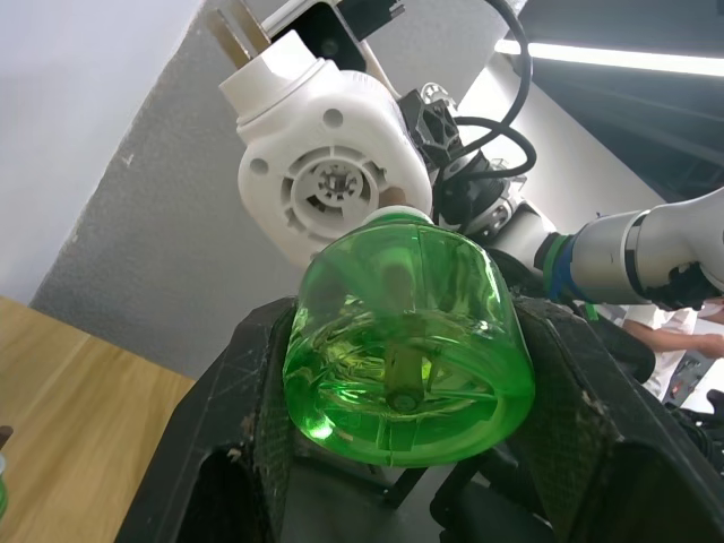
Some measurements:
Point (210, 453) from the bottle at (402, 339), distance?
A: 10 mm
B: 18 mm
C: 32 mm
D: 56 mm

C

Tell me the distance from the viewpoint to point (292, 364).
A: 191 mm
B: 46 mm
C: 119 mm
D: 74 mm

D

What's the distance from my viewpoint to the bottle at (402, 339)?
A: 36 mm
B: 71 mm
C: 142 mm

B

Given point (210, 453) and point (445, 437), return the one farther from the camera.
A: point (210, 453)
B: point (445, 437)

B

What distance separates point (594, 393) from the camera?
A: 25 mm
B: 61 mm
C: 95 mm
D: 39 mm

B

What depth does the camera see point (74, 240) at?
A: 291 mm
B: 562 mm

B

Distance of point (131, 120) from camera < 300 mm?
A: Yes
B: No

B

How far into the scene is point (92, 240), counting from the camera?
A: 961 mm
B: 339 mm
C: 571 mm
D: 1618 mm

C

